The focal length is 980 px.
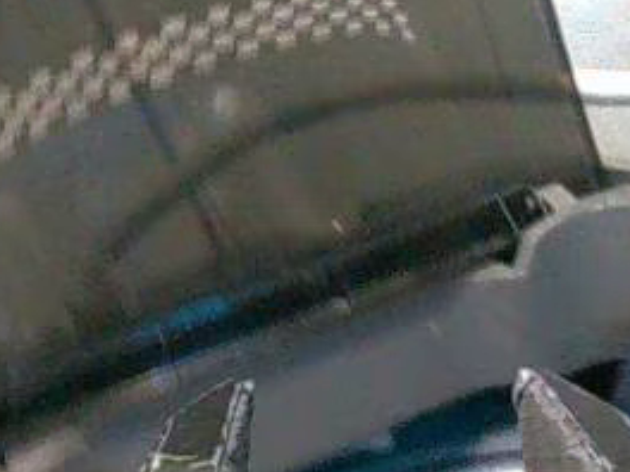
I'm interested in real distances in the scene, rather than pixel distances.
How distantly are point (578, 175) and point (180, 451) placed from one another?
47.4cm

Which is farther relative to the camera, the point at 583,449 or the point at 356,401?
the point at 356,401

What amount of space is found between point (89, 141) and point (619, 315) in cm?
28.0

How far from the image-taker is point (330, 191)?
50.5cm

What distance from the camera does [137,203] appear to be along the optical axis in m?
0.48

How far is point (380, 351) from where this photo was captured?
0.49m

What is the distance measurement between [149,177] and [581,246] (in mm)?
221

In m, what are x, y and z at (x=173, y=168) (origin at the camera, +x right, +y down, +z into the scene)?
(-0.073, -0.034, 0.482)

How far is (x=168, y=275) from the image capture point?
1.591ft

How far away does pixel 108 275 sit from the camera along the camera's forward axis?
1.562 ft

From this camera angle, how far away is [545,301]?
0.50 meters

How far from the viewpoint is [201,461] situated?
85 millimetres

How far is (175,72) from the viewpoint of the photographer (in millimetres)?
480

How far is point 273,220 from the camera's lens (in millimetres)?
498

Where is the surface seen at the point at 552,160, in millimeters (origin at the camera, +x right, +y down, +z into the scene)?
(127, -40, 530)

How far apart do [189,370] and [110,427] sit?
0.05 m

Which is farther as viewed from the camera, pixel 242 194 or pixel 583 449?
pixel 242 194

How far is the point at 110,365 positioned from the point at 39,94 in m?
0.14

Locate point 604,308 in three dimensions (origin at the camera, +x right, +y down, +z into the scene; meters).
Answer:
(0.146, 0.037, 0.493)

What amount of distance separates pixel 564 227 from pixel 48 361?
10.55 inches

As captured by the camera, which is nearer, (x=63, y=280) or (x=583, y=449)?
(x=583, y=449)
